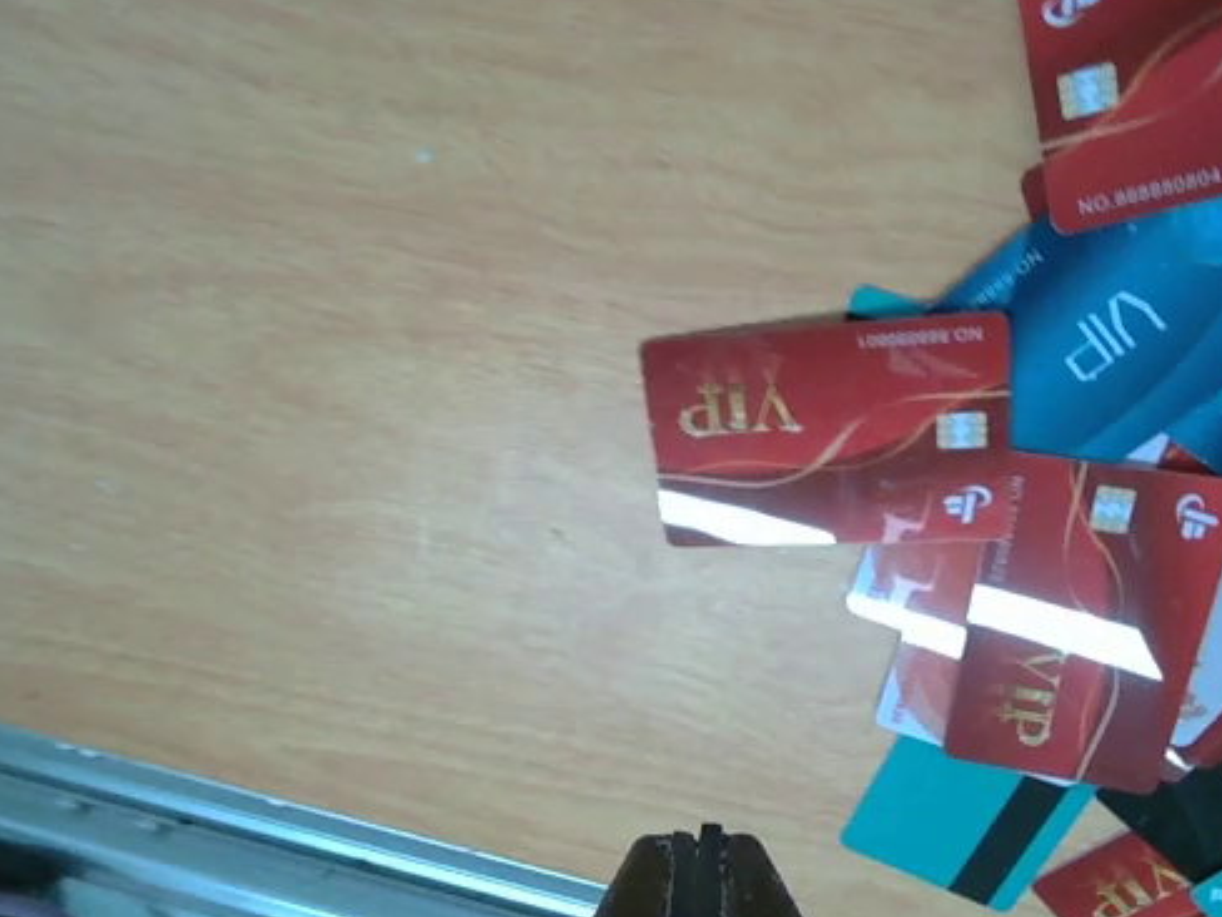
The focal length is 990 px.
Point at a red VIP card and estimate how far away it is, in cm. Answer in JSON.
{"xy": [822, 432], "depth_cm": 23.4}
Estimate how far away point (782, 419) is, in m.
0.236
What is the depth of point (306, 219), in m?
0.239
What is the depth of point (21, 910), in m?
0.330
